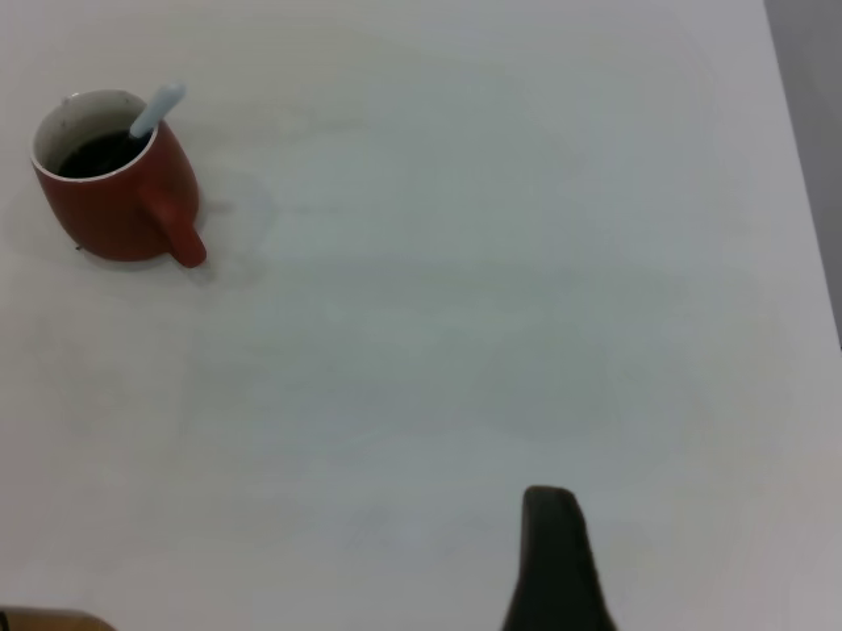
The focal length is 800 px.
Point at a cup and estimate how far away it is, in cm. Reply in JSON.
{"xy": [133, 213], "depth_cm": 48.7}
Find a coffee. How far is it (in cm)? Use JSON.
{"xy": [109, 151], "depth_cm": 48.3}
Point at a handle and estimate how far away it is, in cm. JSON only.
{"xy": [188, 250], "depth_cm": 50.8}
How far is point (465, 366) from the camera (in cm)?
51.8
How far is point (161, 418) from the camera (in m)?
0.50
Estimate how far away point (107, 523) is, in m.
0.47
